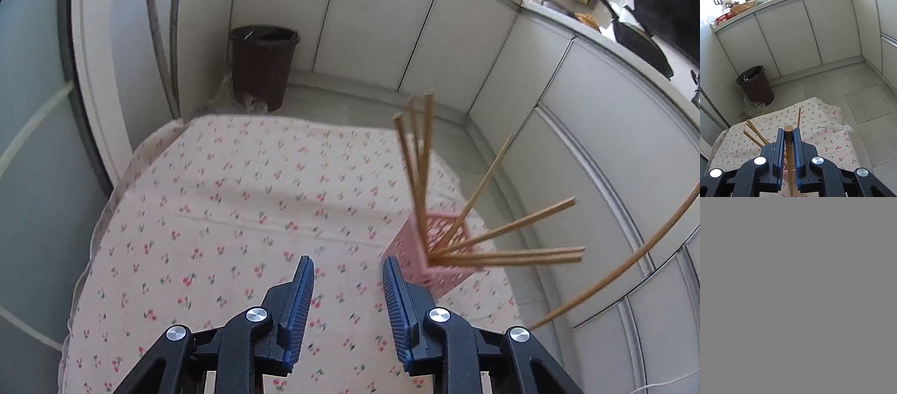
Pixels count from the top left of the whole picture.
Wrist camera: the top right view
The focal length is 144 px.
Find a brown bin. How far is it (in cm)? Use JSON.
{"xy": [756, 84], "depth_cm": 108.3}
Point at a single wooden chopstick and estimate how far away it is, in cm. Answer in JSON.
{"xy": [789, 158], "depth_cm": 12.1}
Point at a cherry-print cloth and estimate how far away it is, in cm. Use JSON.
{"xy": [828, 130], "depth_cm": 50.8}
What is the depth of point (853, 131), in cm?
52.9
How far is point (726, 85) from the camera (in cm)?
111.2
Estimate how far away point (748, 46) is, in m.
1.162
